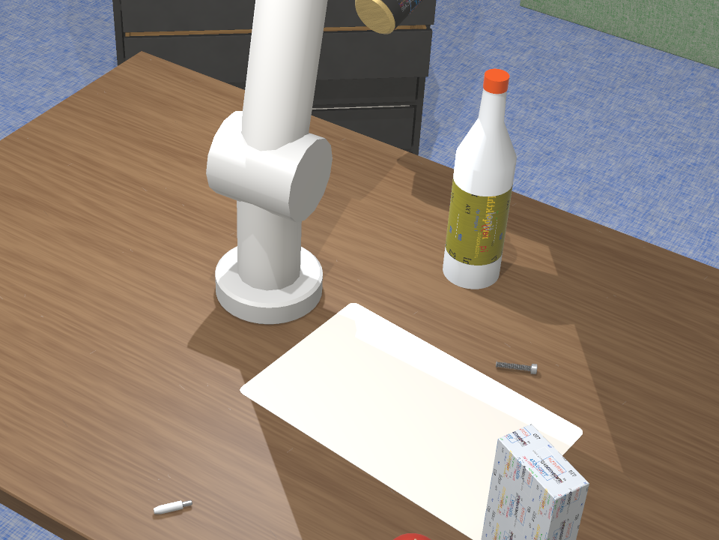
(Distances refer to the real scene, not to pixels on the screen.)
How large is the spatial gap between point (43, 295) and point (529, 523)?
729mm

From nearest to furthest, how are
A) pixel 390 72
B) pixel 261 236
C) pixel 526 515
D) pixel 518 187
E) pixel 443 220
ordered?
pixel 526 515, pixel 261 236, pixel 443 220, pixel 390 72, pixel 518 187

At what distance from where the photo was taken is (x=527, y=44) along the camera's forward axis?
4126 mm

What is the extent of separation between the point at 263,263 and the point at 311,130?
436 mm

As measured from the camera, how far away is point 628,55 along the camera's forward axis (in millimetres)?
4105

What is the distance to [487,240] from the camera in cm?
166.2

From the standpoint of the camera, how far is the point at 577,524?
1248 millimetres

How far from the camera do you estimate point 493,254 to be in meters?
1.683

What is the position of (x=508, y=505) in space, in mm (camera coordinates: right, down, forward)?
(147, 231, 1275)

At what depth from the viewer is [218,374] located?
1.562 metres

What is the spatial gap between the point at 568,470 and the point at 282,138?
1.728 feet

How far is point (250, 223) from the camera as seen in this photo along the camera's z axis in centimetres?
157.6

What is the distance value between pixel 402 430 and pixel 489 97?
0.410 meters

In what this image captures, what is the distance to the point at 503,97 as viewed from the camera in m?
1.559

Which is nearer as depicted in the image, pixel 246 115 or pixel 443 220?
pixel 246 115

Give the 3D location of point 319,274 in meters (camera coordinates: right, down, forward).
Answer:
(-0.051, 0.006, 1.663)

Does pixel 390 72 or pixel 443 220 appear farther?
pixel 390 72
